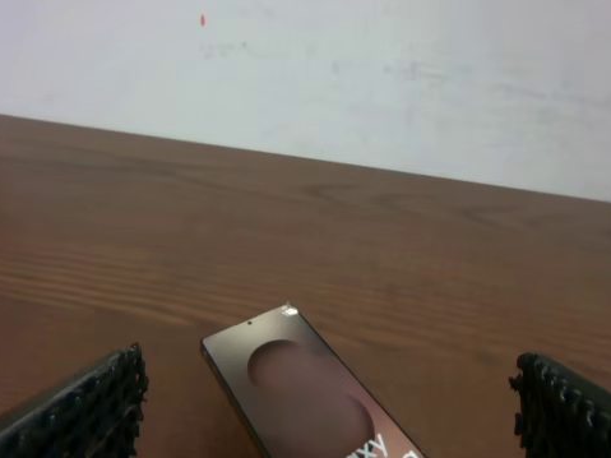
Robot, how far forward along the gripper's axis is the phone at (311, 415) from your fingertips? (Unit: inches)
~4 inches

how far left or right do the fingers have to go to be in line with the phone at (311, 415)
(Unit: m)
Left: 0.02 meters

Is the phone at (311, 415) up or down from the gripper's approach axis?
Down

